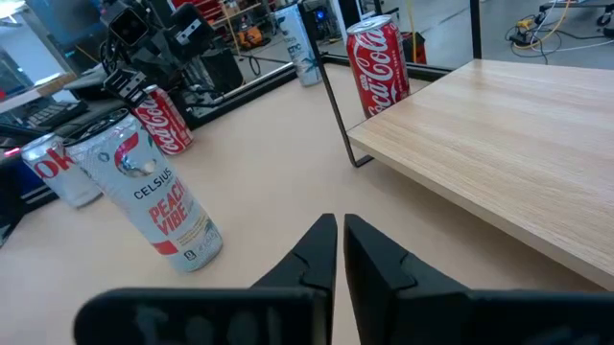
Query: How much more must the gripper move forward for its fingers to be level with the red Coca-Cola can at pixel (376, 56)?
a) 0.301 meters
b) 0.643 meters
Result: a)
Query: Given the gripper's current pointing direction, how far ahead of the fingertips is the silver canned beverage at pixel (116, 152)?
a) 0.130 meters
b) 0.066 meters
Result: a)
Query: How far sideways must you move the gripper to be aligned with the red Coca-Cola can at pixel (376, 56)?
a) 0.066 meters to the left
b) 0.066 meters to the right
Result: b)
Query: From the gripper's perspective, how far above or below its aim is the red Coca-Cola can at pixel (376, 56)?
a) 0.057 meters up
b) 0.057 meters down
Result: a)
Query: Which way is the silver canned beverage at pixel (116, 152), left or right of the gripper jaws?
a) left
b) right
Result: a)
